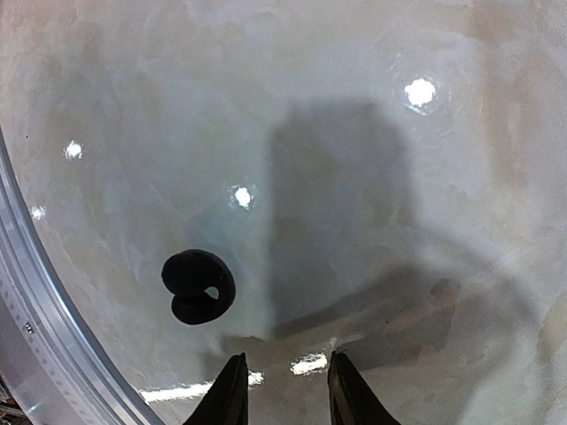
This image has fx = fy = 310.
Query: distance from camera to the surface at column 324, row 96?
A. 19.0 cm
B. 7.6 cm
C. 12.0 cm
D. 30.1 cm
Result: B. 7.6 cm
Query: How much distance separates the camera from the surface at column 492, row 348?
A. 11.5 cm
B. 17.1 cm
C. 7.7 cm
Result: C. 7.7 cm
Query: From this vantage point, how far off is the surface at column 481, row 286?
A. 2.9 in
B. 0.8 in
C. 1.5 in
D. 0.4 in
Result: A. 2.9 in
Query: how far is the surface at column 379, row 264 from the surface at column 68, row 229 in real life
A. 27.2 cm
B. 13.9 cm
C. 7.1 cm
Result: B. 13.9 cm
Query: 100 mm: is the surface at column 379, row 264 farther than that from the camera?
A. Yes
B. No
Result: B. No
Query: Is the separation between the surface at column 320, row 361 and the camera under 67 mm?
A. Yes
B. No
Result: B. No
